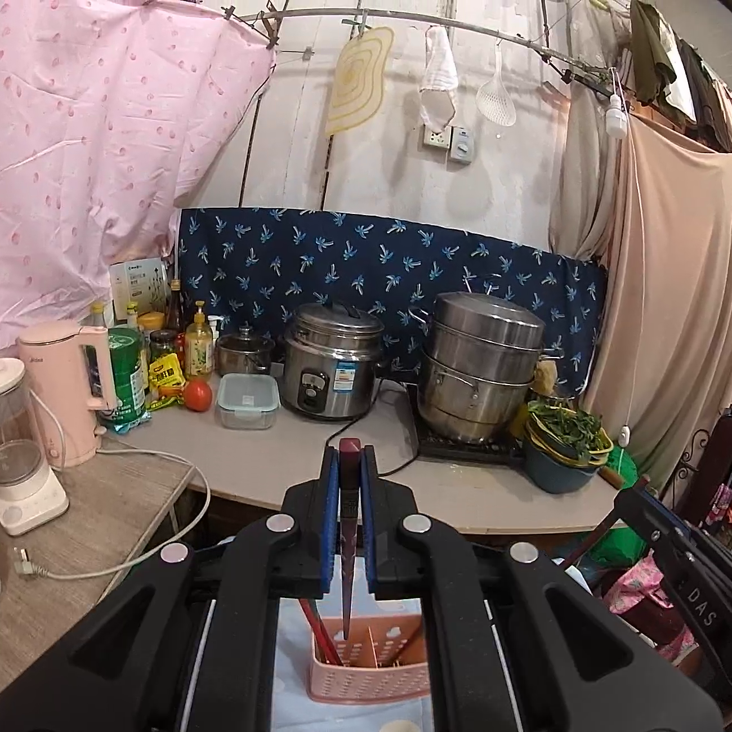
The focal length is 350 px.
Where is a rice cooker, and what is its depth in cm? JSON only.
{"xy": [334, 344], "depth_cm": 80.8}
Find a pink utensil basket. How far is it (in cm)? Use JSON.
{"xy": [387, 629], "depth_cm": 29.7}
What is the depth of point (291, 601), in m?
0.421
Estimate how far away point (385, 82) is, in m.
0.898
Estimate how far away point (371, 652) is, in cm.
26.9
